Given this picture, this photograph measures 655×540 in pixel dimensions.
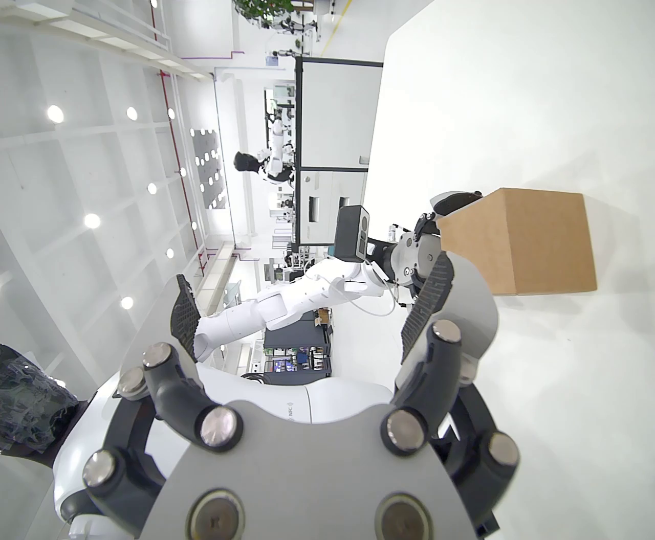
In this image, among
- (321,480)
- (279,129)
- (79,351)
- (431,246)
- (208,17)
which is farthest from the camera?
(208,17)

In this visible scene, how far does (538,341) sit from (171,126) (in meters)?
7.83

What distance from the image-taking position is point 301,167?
0.94 m

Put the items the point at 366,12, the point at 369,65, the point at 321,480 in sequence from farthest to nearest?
1. the point at 366,12
2. the point at 369,65
3. the point at 321,480

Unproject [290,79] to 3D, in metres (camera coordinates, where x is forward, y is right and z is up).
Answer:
(5.628, -0.591, 4.280)

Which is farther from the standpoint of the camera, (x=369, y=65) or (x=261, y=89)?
(x=261, y=89)

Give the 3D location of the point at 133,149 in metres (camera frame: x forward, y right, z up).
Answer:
(4.805, -3.668, 2.239)

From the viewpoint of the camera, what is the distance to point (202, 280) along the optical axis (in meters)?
6.60

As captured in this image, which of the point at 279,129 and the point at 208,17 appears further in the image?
the point at 208,17

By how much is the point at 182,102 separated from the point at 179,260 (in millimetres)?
4088

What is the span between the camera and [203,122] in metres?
6.23

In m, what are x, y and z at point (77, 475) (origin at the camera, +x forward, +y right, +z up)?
(0.322, -0.353, -0.320)

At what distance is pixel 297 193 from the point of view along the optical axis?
1008mm

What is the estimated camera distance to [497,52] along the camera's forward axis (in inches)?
10.20

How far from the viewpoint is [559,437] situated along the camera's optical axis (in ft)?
0.64

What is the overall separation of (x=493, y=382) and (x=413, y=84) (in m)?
0.53

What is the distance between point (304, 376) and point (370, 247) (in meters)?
4.89

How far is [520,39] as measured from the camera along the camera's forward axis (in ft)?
0.74

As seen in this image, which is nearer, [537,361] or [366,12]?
[537,361]

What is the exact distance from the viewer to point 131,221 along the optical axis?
4749 millimetres

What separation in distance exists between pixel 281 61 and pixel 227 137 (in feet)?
7.24

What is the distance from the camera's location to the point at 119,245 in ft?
14.70

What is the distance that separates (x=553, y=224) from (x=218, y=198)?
7554 millimetres
